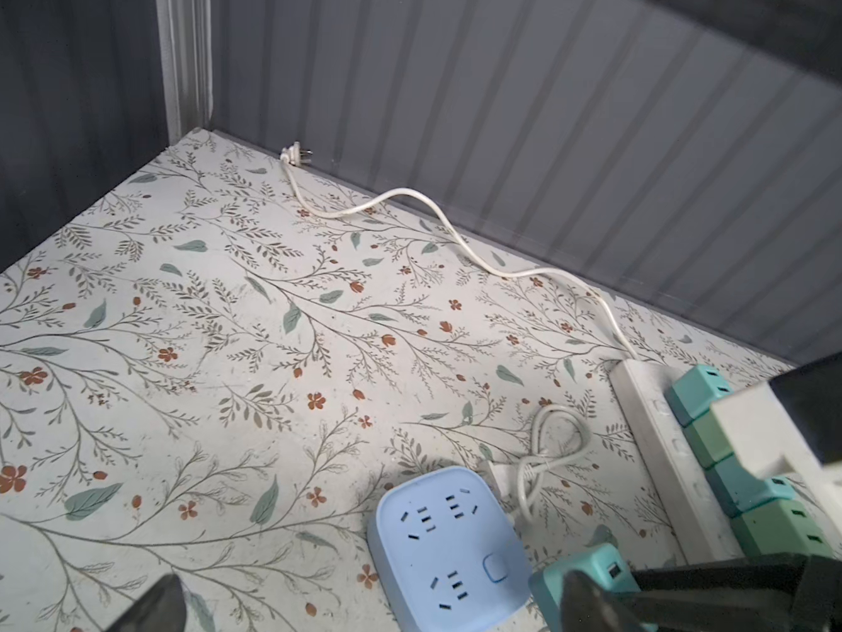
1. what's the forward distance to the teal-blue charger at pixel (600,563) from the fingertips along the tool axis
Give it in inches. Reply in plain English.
The teal-blue charger at pixel (600,563) is 3.3 inches ahead.
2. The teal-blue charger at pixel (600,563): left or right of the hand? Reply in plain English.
From what I can see, right.
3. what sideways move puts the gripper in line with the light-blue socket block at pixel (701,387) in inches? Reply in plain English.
That's 12.5 inches right.
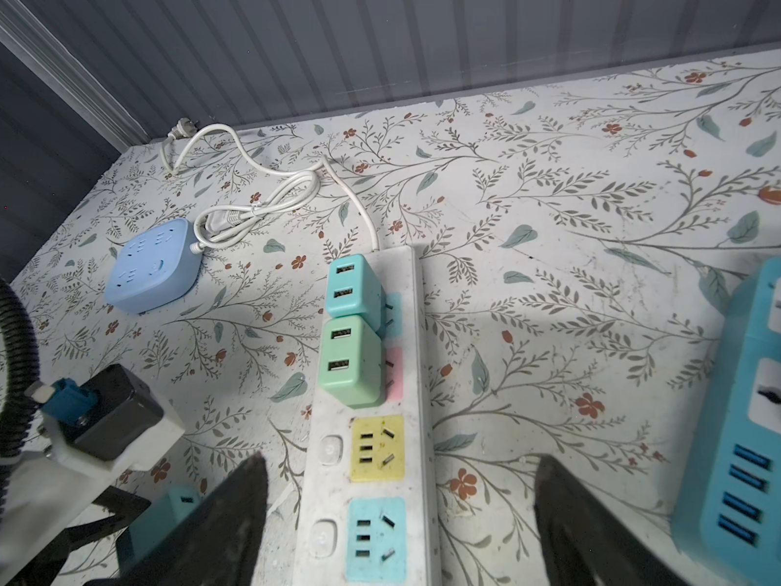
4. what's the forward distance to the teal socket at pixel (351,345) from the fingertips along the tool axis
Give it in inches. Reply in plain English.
The teal socket at pixel (351,345) is 3.6 inches ahead.
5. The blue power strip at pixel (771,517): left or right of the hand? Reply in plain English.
From what I can see, right.
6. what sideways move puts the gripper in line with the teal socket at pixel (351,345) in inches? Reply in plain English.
That's 1.0 inches left.
